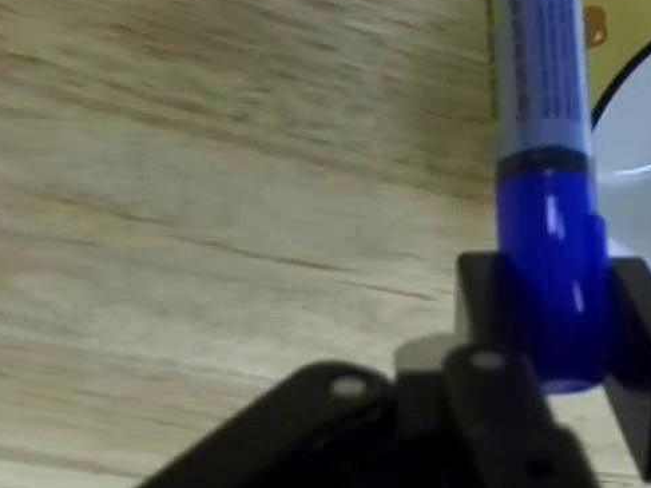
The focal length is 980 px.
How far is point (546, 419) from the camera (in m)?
0.109
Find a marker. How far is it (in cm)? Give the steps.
Position in the image: (552, 239)
Endpoints: (491, 79), (584, 69)
Size in pixels = √((584 − 491)² + (79 − 69)²) = 94 px
Actual size ≈ 1.7 cm
Distance from the camera = focal length × actual size / size in pixels = 980 × 1.7 / 94 = 17.7 cm
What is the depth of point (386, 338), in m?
0.376
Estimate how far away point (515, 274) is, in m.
0.163
